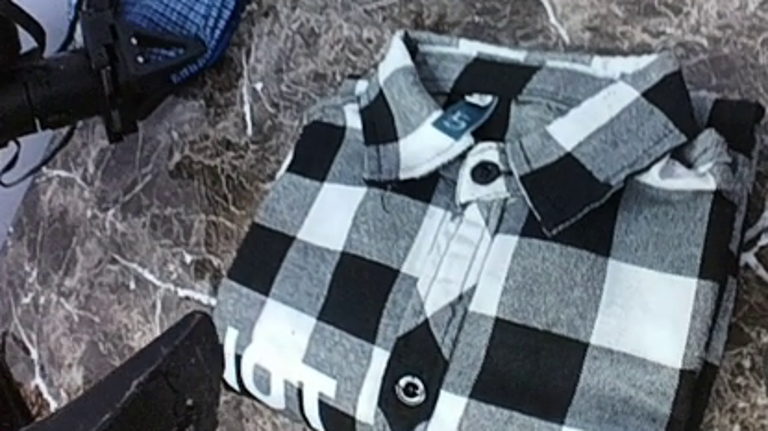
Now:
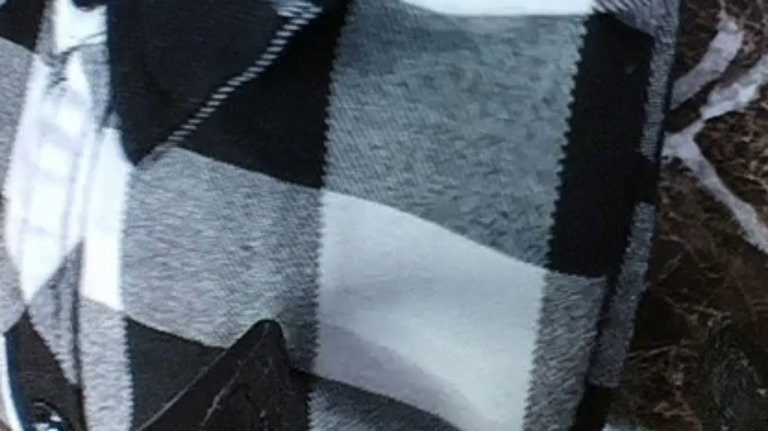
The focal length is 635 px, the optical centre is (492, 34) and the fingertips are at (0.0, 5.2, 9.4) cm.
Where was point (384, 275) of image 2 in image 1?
[629, 295]
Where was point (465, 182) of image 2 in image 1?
[667, 251]
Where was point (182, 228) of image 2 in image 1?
[542, 273]
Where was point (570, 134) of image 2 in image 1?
[707, 233]
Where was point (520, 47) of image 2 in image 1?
[690, 203]
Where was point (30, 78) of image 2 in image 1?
[426, 215]
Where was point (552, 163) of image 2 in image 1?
[701, 241]
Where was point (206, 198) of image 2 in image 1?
[556, 260]
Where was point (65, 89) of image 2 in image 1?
[464, 219]
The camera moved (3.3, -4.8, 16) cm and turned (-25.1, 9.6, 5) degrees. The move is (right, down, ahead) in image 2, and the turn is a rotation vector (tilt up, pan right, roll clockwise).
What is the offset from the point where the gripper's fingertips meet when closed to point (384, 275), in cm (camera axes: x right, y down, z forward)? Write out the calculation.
Match in image 1: (629, 295)
Lens distortion: too large to triangulate
Depth by eye: about 9.1 cm
Right of the camera: about -1.7 cm
Down from the camera: about 3.7 cm
From the fingertips = (right, down, depth) - fingertips = (-1.7, 3.7, 9.1) - (0.0, 5.2, 9.4) = (-1.7, -1.5, -0.3) cm
Would closing now pinch that exact spot? maybe
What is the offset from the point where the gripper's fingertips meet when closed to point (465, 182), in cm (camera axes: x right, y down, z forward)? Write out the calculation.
Match in image 1: (667, 251)
Lens distortion: too large to triangulate
Depth by eye: about 8.8 cm
Right of the camera = (x - centre x) * depth / focal length = (465 - 492) * 8.8 / 635 = -0.4 cm
Down from the camera = (y - centre y) * depth / focal length = (182 - 34) * 8.8 / 635 = 2.1 cm
From the fingertips = (right, down, depth) - fingertips = (-0.4, 2.1, 8.8) - (0.0, 5.2, 9.4) = (-0.4, -3.1, -0.6) cm
Would closing now pinch that exact spot? no
